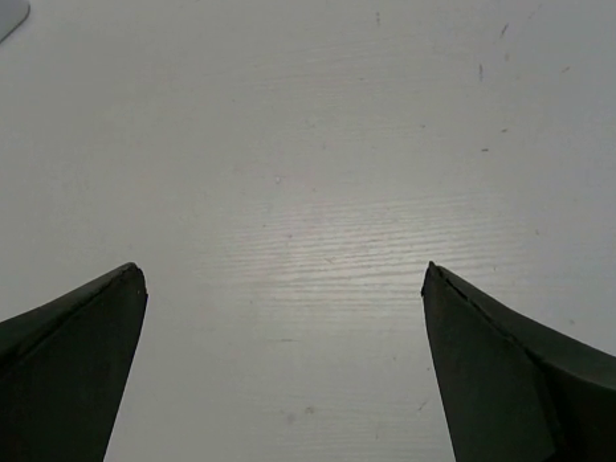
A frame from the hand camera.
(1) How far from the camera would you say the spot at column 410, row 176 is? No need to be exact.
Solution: Approximately 406 millimetres.
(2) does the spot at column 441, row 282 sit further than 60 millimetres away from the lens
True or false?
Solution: True.
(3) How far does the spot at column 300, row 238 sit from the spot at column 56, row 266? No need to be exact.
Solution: Approximately 220 millimetres.
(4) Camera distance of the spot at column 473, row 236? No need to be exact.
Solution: Approximately 382 millimetres.
